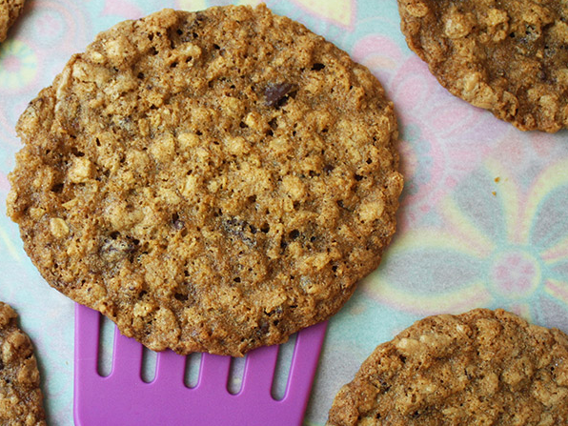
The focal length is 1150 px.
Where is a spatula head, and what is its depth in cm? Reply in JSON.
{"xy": [188, 415], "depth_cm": 28.2}
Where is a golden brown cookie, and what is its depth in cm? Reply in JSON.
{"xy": [207, 178], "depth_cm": 27.8}
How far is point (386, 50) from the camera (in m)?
0.294
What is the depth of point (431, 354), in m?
0.275
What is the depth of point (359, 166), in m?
0.281
